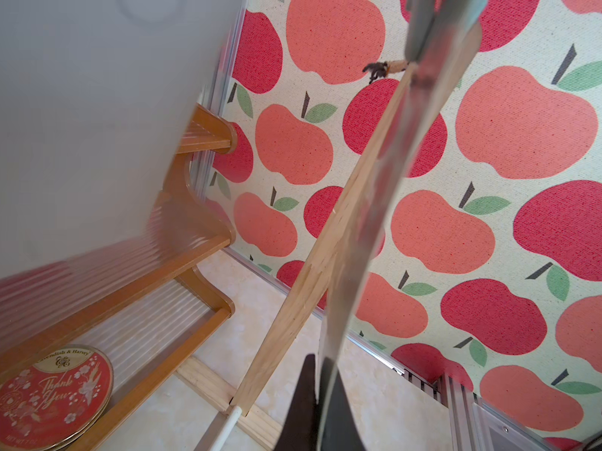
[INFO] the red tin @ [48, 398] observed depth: 28.2 cm
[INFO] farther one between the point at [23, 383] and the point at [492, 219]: the point at [492, 219]
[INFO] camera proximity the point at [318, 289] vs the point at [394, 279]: the point at [318, 289]
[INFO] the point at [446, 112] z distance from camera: 40.2 cm
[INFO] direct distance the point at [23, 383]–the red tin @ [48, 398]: 2.9 cm
